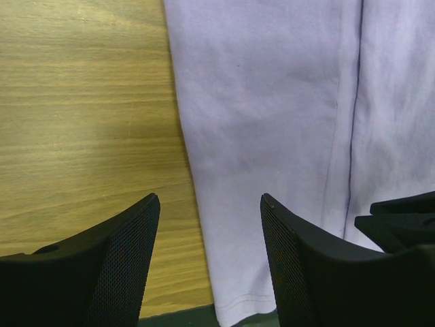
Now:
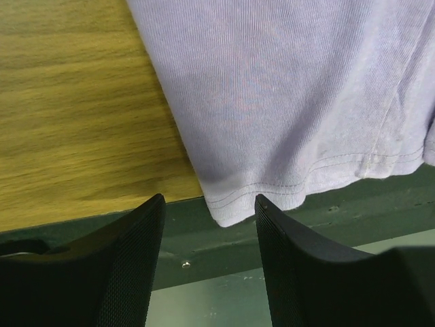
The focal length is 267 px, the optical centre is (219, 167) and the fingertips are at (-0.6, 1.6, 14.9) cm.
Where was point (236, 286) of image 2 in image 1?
out of view
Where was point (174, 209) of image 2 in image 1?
[191, 315]
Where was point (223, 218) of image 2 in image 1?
[226, 320]
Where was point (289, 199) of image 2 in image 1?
[268, 305]
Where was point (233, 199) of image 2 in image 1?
[233, 305]
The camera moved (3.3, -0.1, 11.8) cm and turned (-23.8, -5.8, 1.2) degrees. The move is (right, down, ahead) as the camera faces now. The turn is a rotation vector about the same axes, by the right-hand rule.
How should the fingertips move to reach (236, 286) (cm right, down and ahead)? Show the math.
Same point in image 1: out of view, so can't triangulate
Depth ≈ 29.1 cm
Right of the camera = (x - centre x) · depth / focal length = (236 - 219) · 29.1 / 267 = 1.9 cm
Down from the camera = (y - centre y) · depth / focal length = (286 - 167) · 29.1 / 267 = 13.0 cm
Offset = (right, down, depth) - fingertips = (1.9, 13.0, 29.1) - (-0.6, 1.6, 14.9) = (2.5, 11.4, 14.2) cm
Would the fingertips close on that exact spot? no
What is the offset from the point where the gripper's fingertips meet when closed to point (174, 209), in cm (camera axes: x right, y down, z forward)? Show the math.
Same point in image 1: (191, 315)
Lens distortion: small
Corrected for the turn = (191, 315) rotated by (23.8, 5.8, -1.2) degrees = (222, 191)
Disparity in x = 222 - 174 = 48 px
Pixels from centre = 222 - 219 = 3 px
Depth = (focal length · move right - pixels from centre · move ahead) / disparity = (267 · 3.3 - 3 · 11.8) / 48 = (881.1 - 35.4) / 48 = 845.7 / 48 = 17.6 cm
Right of the camera = (x - centre x) · depth / focal length = (174 - 219) · 17.6 / 267 = -3.0 cm
Down from the camera = (y - centre y) · depth / focal length = (209 - 167) · 17.6 / 267 = 2.8 cm
Offset = (right, down, depth) - fingertips = (-3.0, 2.8, 17.6) - (-0.6, 1.6, 14.9) = (-2.4, 1.2, 2.7) cm
Would the fingertips close on that exact spot? no
